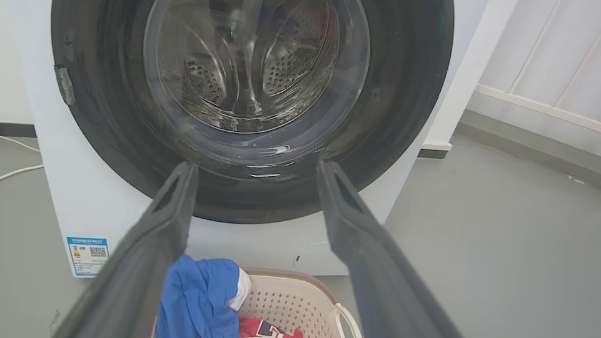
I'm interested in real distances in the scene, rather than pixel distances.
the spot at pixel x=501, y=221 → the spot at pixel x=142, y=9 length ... 122.2 centimetres
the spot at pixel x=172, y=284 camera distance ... 46.0 centimetres
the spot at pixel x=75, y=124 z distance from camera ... 39.1 centimetres
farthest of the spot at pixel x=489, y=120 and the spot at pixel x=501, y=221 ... the spot at pixel x=489, y=120
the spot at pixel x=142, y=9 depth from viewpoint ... 34.3 centimetres
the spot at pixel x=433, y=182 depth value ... 124.3 centimetres
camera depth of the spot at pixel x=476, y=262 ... 92.4 centimetres
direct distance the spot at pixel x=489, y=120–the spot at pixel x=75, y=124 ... 204.5 centimetres
